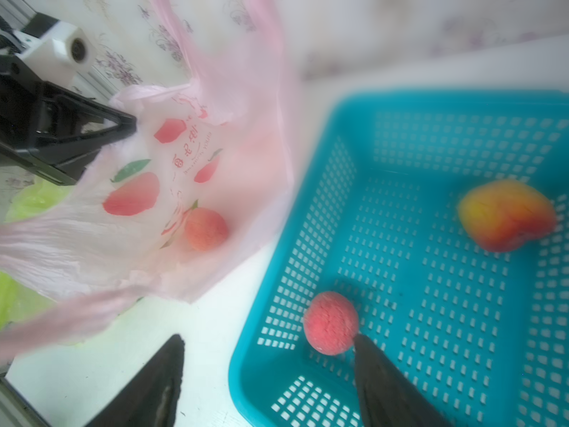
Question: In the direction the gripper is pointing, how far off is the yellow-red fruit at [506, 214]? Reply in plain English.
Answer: Looking down the gripper's axis, the fingertips are behind the yellow-red fruit at [506, 214] by 14.3 centimetres.

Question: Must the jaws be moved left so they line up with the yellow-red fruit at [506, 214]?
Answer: no

